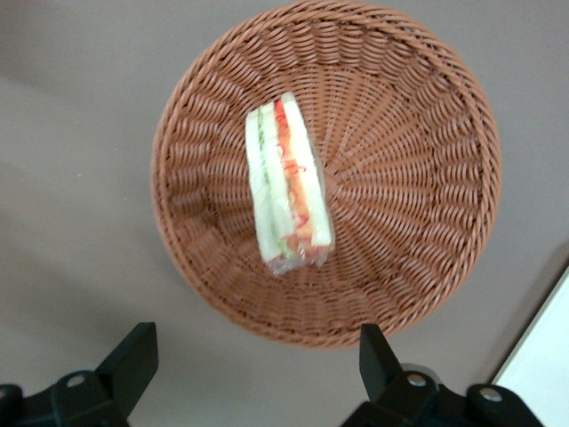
The surface at (415, 28) appears at a camera distance of 25.9 cm.
The surface at (441, 372) appears at a camera distance of 37.4 cm.
The image puts the surface at (15, 161) at a depth of 35.8 cm.
As far as I can tell, the surface at (218, 141) is 32.9 cm from the camera.
As far as I can tell, the surface at (542, 403) is 37.1 cm from the camera.
In camera coordinates, the surface at (219, 385) has a depth of 39.5 cm.
Relative to the camera, the surface at (302, 376) sits at a depth of 38.6 cm.
